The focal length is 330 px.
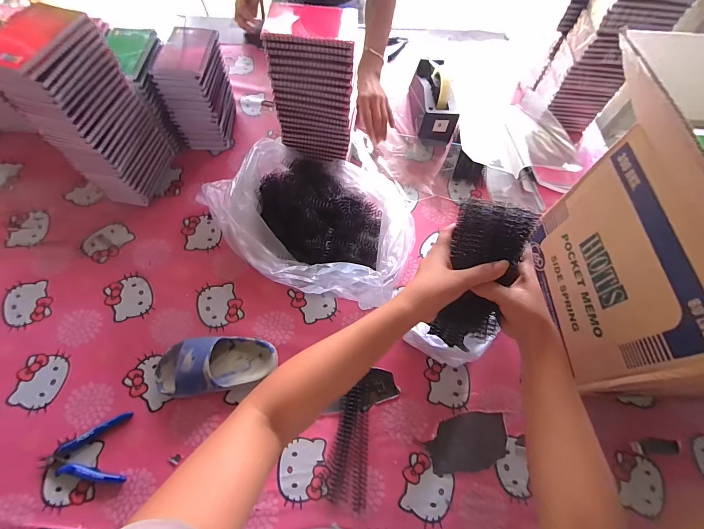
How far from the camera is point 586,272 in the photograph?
48.1cm

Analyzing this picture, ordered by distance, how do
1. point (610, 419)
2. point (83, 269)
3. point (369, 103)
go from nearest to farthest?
point (610, 419), point (83, 269), point (369, 103)

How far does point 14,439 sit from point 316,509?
0.443 metres

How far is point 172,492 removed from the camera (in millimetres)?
246

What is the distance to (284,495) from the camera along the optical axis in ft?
1.497

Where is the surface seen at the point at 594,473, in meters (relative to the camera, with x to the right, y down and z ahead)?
(0.230, 0.199, 0.311)

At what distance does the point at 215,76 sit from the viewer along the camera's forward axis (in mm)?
642

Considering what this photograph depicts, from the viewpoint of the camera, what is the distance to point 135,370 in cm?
51.9

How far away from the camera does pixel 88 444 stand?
46.5 centimetres

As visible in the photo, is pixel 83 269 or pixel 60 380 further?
pixel 83 269

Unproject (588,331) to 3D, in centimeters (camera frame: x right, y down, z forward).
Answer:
(34.2, 9.7, 47.4)

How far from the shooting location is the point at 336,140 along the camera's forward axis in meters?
0.612

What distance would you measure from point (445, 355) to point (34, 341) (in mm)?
657

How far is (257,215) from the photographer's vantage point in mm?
571

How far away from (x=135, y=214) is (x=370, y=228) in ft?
1.506

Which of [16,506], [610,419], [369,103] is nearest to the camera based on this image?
[16,506]

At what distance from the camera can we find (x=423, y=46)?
94.8cm

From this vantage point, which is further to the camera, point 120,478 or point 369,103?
point 369,103

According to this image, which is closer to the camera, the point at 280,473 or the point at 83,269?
the point at 280,473

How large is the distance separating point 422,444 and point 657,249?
0.396 m

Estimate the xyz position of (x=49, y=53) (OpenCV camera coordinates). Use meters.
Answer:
(-0.387, -0.269, 0.419)

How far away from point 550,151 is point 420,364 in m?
0.572

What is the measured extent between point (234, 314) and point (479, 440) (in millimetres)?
445
